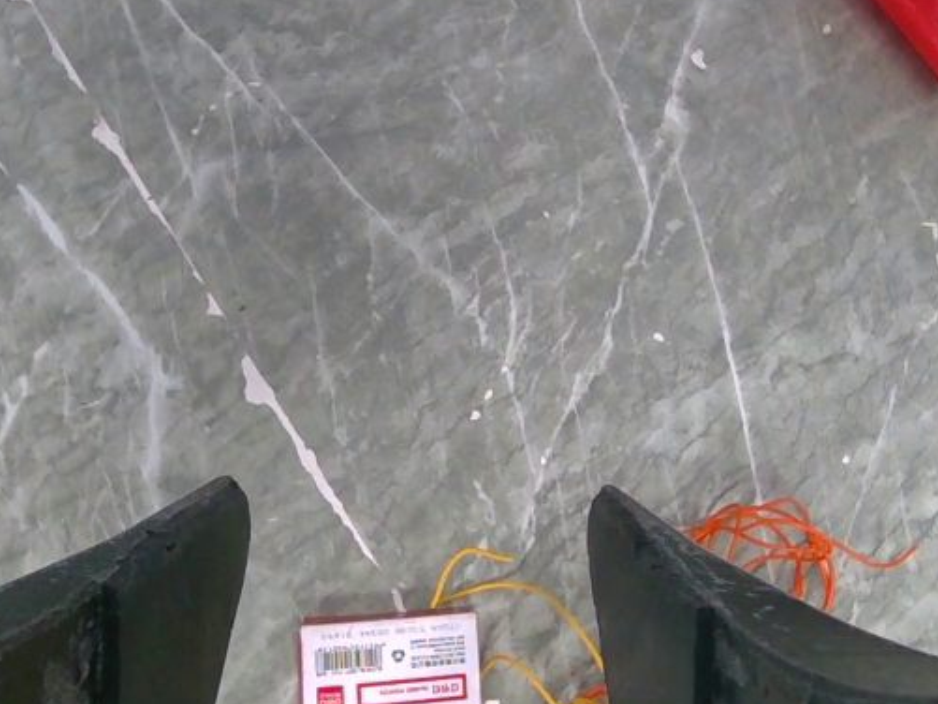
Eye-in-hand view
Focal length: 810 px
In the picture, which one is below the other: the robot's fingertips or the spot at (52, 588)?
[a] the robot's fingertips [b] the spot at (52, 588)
b
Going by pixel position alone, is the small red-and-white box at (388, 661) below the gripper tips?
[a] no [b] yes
b
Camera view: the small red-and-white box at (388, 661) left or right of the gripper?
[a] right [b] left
b
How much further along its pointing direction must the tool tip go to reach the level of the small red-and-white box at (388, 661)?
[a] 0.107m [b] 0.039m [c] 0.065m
b
